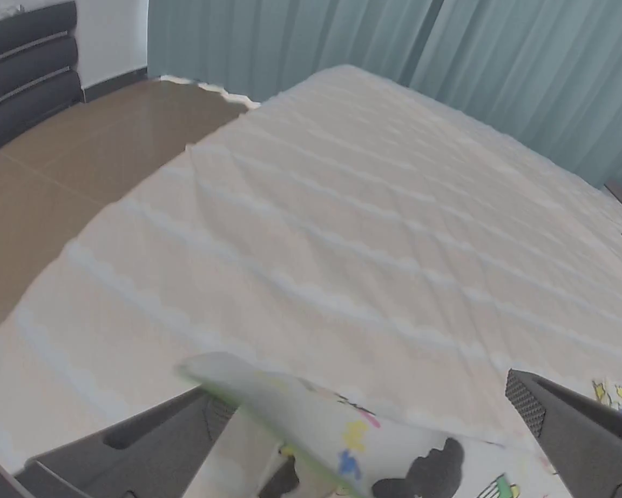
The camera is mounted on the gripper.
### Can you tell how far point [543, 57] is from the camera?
around 79.4cm

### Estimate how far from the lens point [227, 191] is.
around 32.6cm

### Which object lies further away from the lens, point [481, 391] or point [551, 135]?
point [551, 135]

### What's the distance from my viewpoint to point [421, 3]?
around 87.3cm

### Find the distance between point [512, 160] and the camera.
around 66.2cm

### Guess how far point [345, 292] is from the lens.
around 25.8cm

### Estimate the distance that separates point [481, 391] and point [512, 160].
around 74.9cm

